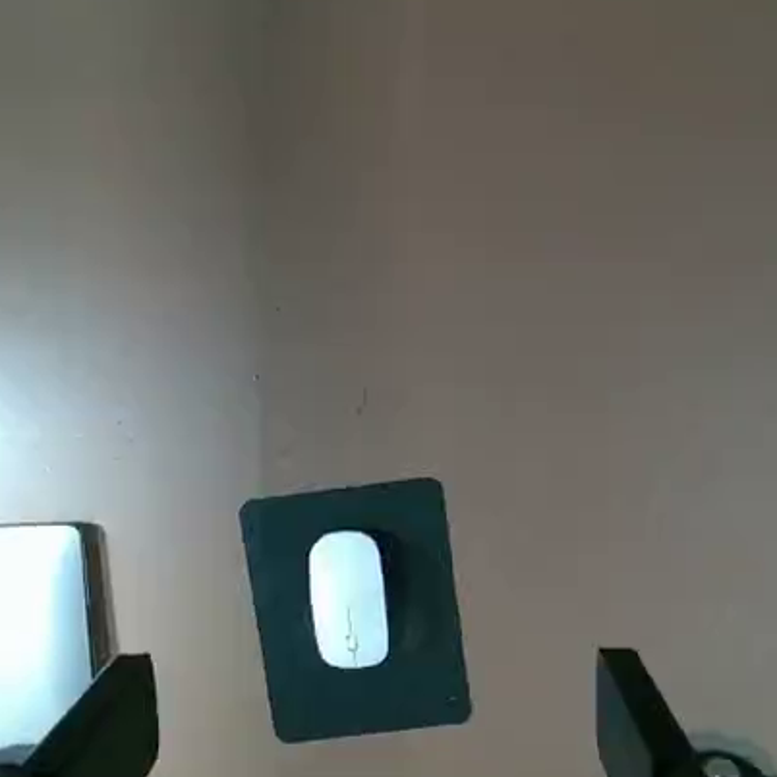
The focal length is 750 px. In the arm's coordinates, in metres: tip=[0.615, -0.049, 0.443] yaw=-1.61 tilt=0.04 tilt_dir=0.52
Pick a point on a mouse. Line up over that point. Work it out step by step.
Mouse: at (348, 598)
Spot straight below the gripper: (427, 415)
Gap right in the picture: about -0.062 m
Gap up in the picture: about -0.142 m
Picture right, in the arm's axes = (cos(yaw), sin(yaw)) = (cos(-1.61), sin(-1.61)) = (-0.039, -0.999)
Picture up, in the arm's axes = (-sin(yaw), cos(yaw)) = (0.999, -0.039)
Move = gap right * picture right + gap up * picture up = -0.062 * (-0.039, -0.999) + (-0.142) * (0.999, -0.039) = (-0.139, 0.067) m
New position = tip + move = (0.615, -0.049) + (-0.139, 0.067) = (0.476, 0.018) m
Distance to move = sqrt((-0.139)^2 + 0.067^2) = 0.154 m
Lined up to begin with (within 0.02 m)? 0.154 >= 0.02, so no
